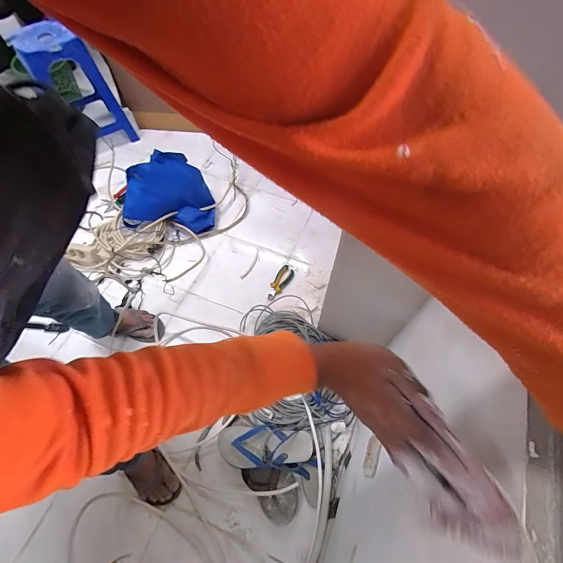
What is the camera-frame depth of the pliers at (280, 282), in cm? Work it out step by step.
Opposite edges: (292, 268), (267, 299)
Physical size parallel to the image plane ~ 15.5 cm
Size in pixels = sqrt((292 - 267)**2 + (299 - 268)**2) = 40 px
Focal length ~ 320 px
Depth = focal length * physical size / size in pixels = 320 * 15.5 / 40 = 124.0 cm
